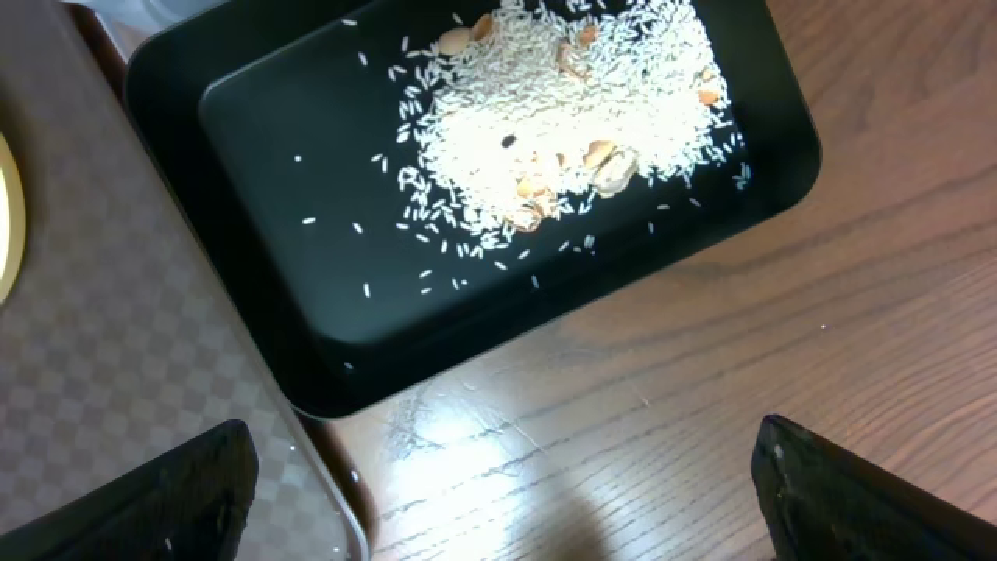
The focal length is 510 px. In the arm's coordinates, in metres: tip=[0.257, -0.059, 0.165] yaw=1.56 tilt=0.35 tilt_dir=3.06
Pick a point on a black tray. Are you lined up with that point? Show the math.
Black tray: pixel (251, 91)
Going straight down, the gripper lands at: (486, 319)
Offset right in the picture ≈ -0.120 m
Offset up in the picture ≈ 0.117 m
Picture right, in the arm's axes = (cos(yaw), sin(yaw)) = (cos(1.56), sin(1.56)) = (0.011, 1.000)
Picture up, in the arm's axes = (-sin(yaw), cos(yaw)) = (-1.000, 0.011)
Move = offset right * picture right + offset up * picture up = -0.120 * (0.011, 1.000) + 0.117 * (-1.000, 0.011) = (-0.118, -0.119) m
Goal = tip + move = (0.257, -0.059) + (-0.118, -0.119) = (0.139, -0.178) m
Distance to move = sqrt((-0.118)^2 + (-0.119)^2) = 0.168 m
Lined up (within 0.02 m)? 0.168 >= 0.02, so no
